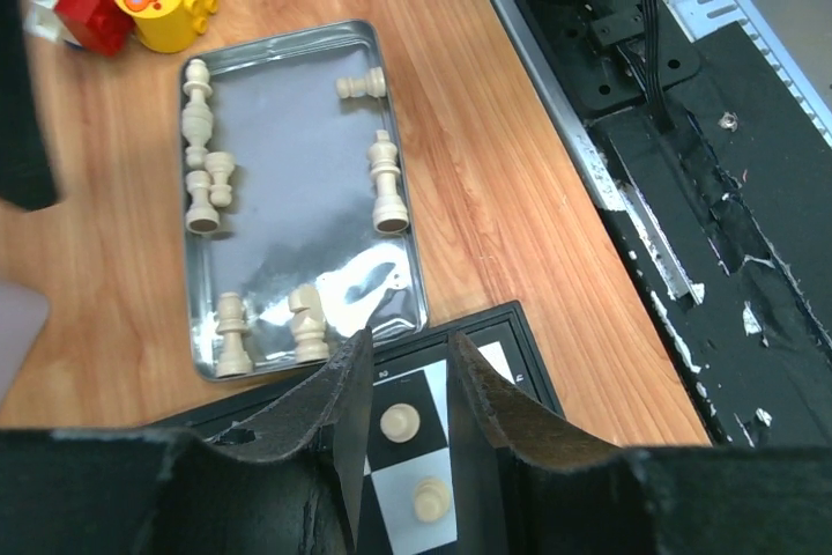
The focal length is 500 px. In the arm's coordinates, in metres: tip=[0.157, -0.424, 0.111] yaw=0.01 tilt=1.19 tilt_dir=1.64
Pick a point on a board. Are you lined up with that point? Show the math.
Board: pixel (410, 359)
Spot straight below the gripper: (440, 375)
Gap right in the picture ≈ -0.011 m
Gap up in the picture ≈ 0.006 m
Picture right, in the arm's axes = (cos(yaw), sin(yaw)) = (cos(0.01), sin(0.01)) = (1.000, 0.010)
Picture up, in the arm's axes = (-sin(yaw), cos(yaw)) = (-0.010, 1.000)
Move = gap right × picture right + gap up × picture up = -0.011 × (1.000, 0.010) + 0.006 × (-0.010, 1.000) = (-0.011, 0.006) m
New position = tip + move = (0.157, -0.424) + (-0.011, 0.006) = (0.146, -0.418) m
Distance to move = √((-0.011)² + 0.006²) = 0.013 m
Lined up (within 0.02 m)? 0.013 < 0.02, so yes
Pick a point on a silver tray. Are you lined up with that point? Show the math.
Silver tray: pixel (298, 237)
Spot straight below the gripper: (440, 375)
Gap right in the picture ≈ -0.074 m
Gap up in the picture ≈ 0.074 m
Picture right, in the arm's axes = (cos(yaw), sin(yaw)) = (cos(0.01), sin(0.01)) = (1.000, 0.010)
Picture up, in the arm's axes = (-sin(yaw), cos(yaw)) = (-0.010, 1.000)
Move = gap right × picture right + gap up × picture up = -0.074 × (1.000, 0.010) + 0.074 × (-0.010, 1.000) = (-0.075, 0.073) m
New position = tip + move = (0.157, -0.424) + (-0.075, 0.073) = (0.082, -0.351) m
Distance to move = √((-0.075)² + 0.073²) = 0.105 m
Lined up (within 0.02 m)? 0.105 ≥ 0.02, so no
